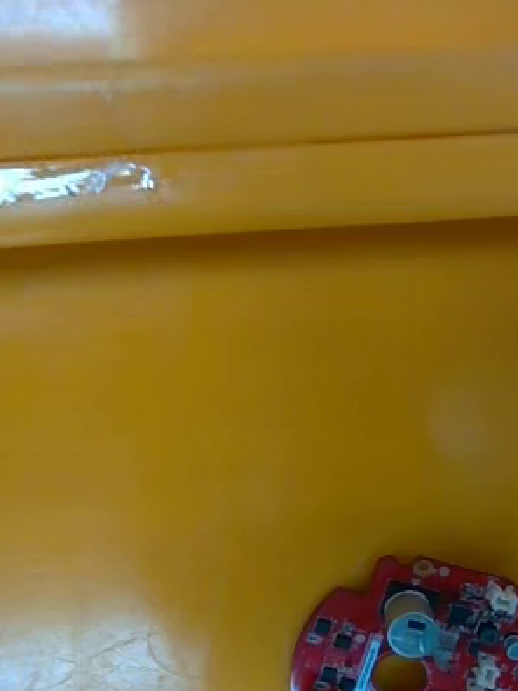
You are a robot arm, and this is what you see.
Q: the circuit board @ (468, 655) further than 10 centimetres from cam
A: Yep
Q: Which of these is closer to the viewer: the spot at (382, 520) or the spot at (503, 37)?
A: That would be the spot at (503, 37).
Q: In the actual world, the circuit board @ (468, 655) is how far from the spot at (497, 676)?
A: approx 1.2 centimetres
Q: Please tell me the depth of the spot at (497, 676) as seen from the camera.
A: 21.8 centimetres or so.
